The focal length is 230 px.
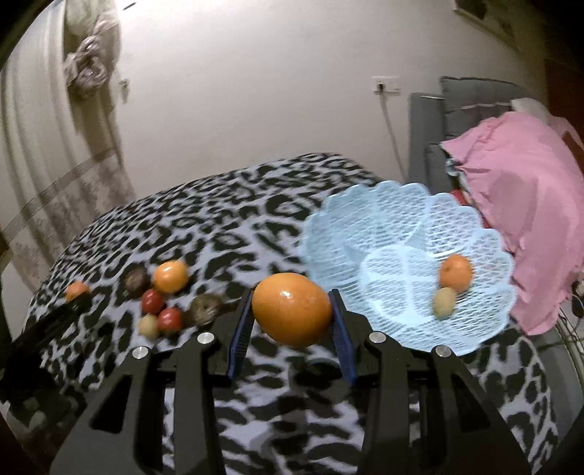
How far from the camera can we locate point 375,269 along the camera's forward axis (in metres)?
0.230

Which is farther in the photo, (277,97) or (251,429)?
(277,97)

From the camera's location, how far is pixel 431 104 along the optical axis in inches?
36.13

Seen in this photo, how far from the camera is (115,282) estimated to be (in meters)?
0.257

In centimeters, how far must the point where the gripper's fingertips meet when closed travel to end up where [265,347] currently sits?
8.0

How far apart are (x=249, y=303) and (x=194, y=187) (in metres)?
0.428

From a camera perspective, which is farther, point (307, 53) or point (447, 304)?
point (307, 53)

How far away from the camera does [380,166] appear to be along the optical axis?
1.219 m

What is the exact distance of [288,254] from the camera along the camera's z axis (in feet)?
0.877

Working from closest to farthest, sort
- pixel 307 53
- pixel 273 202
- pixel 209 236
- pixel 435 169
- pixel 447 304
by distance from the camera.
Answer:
pixel 447 304 → pixel 209 236 → pixel 273 202 → pixel 307 53 → pixel 435 169

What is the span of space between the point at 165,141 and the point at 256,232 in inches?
41.48

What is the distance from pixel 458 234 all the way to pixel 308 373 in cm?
22.6

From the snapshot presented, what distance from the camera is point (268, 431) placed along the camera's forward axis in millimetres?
121

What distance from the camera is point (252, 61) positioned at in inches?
32.37

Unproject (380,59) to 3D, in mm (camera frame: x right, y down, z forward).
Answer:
(492, -976, 849)

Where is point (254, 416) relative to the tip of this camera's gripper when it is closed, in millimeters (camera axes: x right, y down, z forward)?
(-28, 100, 3)

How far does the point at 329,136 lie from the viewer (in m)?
1.097

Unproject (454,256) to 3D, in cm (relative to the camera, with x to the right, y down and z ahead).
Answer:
(16.5, 1.7, 18.0)

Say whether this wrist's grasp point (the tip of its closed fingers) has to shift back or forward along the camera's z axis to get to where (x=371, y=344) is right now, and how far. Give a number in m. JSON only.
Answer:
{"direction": "back", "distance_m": 0.059}

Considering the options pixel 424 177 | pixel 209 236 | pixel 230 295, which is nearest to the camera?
pixel 230 295

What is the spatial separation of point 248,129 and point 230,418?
114.9 cm

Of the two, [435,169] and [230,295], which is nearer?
[230,295]

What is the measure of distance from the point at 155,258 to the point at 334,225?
25.1cm

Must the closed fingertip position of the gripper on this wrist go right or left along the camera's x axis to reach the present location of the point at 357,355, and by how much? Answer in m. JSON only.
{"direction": "right", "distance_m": 0.023}

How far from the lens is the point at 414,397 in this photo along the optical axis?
120 mm

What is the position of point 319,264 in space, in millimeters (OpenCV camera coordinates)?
(27, 22, 202)

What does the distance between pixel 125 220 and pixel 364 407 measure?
1.756 feet
